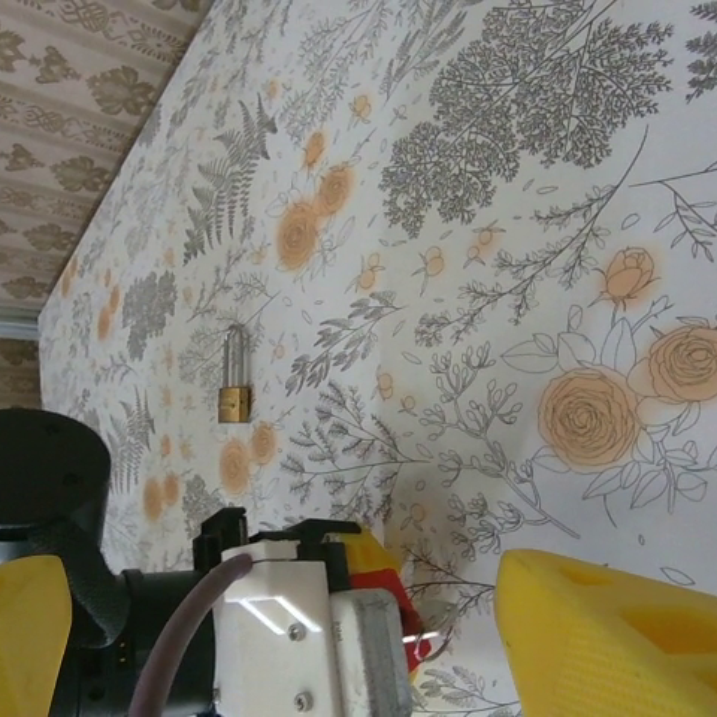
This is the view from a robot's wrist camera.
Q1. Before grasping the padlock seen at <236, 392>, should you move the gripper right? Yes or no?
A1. No.

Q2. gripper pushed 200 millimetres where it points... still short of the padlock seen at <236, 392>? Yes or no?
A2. Yes.

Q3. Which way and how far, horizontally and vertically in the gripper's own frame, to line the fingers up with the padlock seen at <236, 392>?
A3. Left 26 millimetres, down 126 millimetres.

